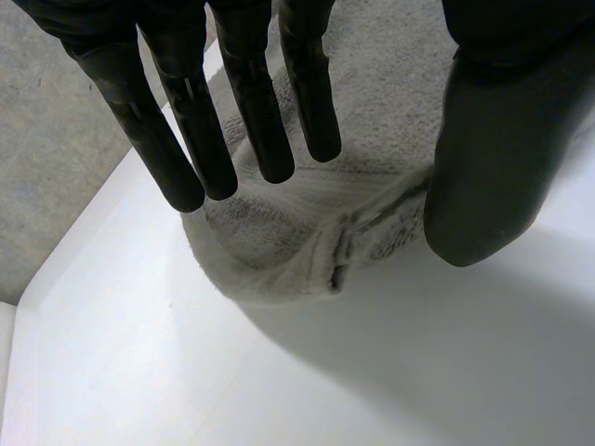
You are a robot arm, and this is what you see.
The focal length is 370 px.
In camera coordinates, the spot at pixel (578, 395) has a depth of 116 mm.
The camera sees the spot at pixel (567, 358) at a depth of 122 mm.
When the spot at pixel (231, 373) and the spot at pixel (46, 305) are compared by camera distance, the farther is the spot at pixel (46, 305).
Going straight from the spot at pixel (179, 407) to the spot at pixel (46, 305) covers 364 mm.
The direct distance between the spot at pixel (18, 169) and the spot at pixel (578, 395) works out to 684 mm.
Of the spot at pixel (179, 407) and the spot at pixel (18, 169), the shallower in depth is the spot at pixel (179, 407).
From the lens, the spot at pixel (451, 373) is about 139 mm away.
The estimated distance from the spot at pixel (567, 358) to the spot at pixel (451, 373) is 38 mm.
